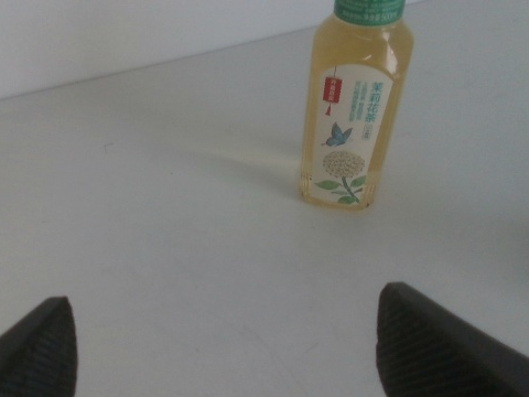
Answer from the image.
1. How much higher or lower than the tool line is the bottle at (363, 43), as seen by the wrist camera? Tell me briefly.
Roughly 5.2 cm up.
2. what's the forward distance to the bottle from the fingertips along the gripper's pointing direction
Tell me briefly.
20.0 cm ahead.
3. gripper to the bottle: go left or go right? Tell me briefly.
Going by the photo, right.
